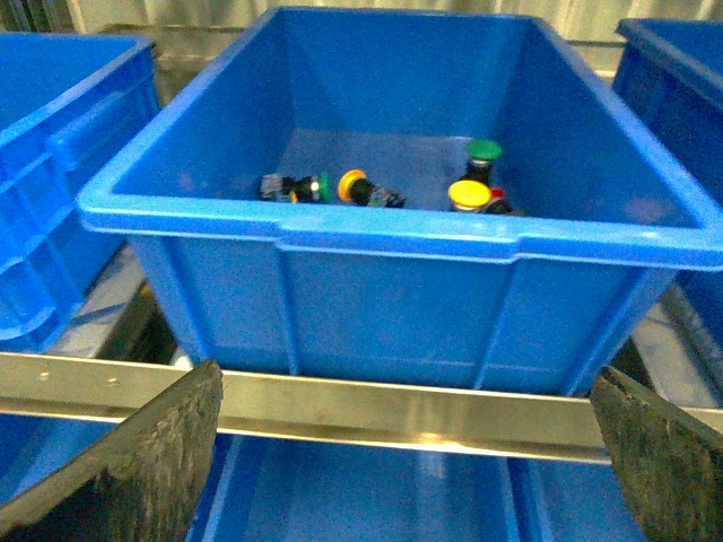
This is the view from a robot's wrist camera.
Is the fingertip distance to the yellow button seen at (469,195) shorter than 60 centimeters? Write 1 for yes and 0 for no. 1
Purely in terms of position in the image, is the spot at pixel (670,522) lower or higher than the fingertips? lower
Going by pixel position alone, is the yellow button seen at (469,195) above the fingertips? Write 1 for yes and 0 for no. 1
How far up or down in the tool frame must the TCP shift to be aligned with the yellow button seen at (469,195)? down: 10.0 centimeters
